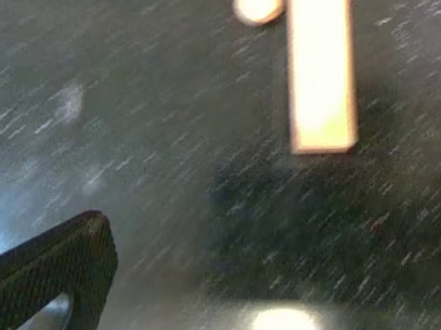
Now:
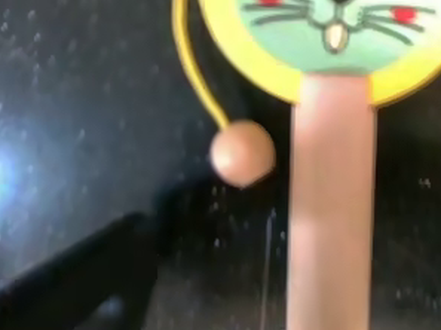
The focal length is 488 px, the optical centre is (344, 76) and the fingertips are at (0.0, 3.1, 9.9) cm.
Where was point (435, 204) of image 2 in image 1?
[390, 35]
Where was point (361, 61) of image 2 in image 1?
out of view
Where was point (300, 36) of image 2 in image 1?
out of view
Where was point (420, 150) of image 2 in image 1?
[378, 0]
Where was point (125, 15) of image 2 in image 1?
out of view
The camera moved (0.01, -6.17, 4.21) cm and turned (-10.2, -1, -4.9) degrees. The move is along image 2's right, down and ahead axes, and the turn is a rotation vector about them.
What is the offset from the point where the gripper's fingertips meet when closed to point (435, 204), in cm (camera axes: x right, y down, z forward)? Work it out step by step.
Same point in image 1: (390, 35)
Lens distortion: small
With the camera's turn undone = (390, 35) rotated by (10.2, 1, 4.9) degrees = (407, -50)
Disparity in y = -50 − 204 = -254 px
Pixels from centre = -50 − 76 = -126 px
Depth = (focal length × move down − pixels from centre × move ahead) ÷ disparity = (488 × (-6.17) − (-126) × 4.21) ÷ (-254) = (-3010.96 − (-530.46)) ÷ (-254) = -2480.5 ÷ (-254) = 9.8 cm
Right of the camera = (x − centre x) × depth ÷ focal length = (435 − 344) × 9.8 ÷ 488 = 1.8 cm
Down from the camera = (y − centre y) × depth ÷ focal length = (204 − 76) × 9.8 ÷ 488 = 2.6 cm
Offset = (right, down, depth) − fingertips = (1.8, 2.6, 9.8) − (0.0, 3.1, 9.9) = (1.8, -0.5, -0.1) cm
Is that point where the fingertips would close? yes
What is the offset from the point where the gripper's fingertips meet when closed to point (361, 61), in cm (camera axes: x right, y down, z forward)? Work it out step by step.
Same point in image 1: out of view, so can't triangulate
Depth ≈ 8.1 cm
Right of the camera = (x − centre x) × depth ÷ focal length = (361 − 344) × 8.1 ÷ 488 = 0.3 cm
Down from the camera = (y − centre y) × depth ÷ focal length = (61 − 76) × 8.1 ÷ 488 = -0.2 cm
Offset = (right, down, depth) − fingertips = (0.3, -0.2, 8.1) − (0.0, 3.1, 9.9) = (0.3, -3.3, -1.8) cm
Is that point where the fingertips would close? no
